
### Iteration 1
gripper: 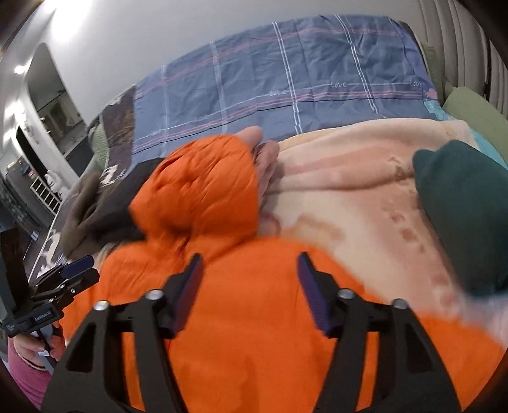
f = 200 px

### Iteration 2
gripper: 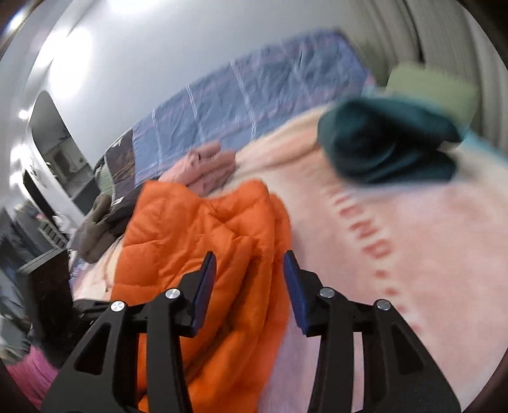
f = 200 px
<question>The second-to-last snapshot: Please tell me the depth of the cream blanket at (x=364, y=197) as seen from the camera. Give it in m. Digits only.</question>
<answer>0.311</answer>
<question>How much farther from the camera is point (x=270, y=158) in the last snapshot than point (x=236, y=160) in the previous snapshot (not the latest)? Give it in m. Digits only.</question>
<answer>0.299</answer>
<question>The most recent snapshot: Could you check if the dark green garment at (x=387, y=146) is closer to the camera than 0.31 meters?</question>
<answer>yes</answer>
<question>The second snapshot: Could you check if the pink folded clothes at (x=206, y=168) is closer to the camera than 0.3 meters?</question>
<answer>no</answer>
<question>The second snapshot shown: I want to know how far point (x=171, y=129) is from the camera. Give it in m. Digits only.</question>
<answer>1.047</answer>
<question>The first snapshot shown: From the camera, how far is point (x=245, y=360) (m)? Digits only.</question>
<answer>0.153</answer>
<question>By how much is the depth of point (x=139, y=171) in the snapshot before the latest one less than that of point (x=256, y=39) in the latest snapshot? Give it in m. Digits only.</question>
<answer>0.385</answer>
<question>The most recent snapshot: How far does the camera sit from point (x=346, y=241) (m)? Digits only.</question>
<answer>0.198</answer>
